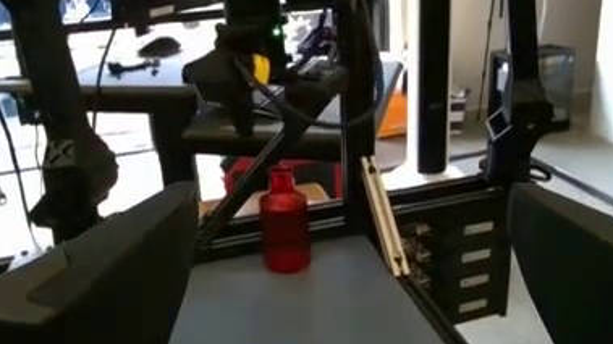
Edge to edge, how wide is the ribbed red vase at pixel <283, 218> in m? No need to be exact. 0.06m.
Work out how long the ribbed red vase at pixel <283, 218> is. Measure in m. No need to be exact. 0.13m.
